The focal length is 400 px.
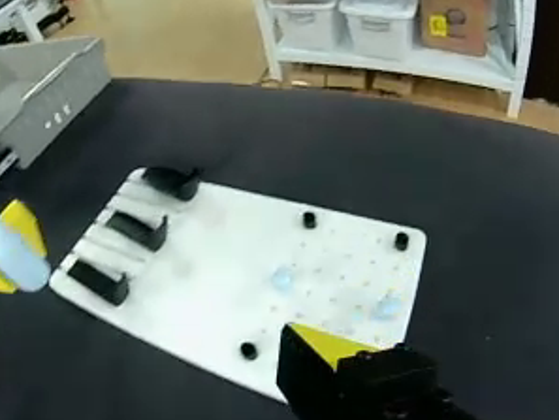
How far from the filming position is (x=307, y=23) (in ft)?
5.274

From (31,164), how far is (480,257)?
529 millimetres

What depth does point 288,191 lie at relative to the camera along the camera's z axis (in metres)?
0.368

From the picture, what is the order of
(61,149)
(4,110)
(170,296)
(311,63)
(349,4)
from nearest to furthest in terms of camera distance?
(170,296), (61,149), (4,110), (349,4), (311,63)

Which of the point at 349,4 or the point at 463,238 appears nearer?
the point at 463,238

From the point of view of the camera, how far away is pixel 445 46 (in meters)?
1.568

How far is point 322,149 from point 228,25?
2332mm

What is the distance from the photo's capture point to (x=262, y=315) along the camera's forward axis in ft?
0.938

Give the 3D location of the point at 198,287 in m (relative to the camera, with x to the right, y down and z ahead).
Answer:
(-0.062, 0.061, 0.305)

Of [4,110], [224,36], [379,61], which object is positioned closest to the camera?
[4,110]

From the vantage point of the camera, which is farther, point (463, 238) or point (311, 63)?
point (311, 63)

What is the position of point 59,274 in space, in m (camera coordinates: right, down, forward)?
(-0.198, 0.062, 0.322)

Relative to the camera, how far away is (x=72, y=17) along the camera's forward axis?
3203 mm

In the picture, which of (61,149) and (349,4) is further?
(349,4)

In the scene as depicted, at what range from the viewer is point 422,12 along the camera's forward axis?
4.867ft

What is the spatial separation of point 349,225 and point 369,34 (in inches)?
56.49

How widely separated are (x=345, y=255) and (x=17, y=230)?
23.7 centimetres

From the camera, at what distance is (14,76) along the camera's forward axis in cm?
64.3

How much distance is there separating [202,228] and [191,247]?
21 mm

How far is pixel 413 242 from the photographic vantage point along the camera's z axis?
0.311 m

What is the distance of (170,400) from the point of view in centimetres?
25.2

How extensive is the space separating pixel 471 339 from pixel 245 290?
18.0cm

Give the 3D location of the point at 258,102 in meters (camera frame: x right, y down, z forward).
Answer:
(-0.022, -0.128, 0.470)
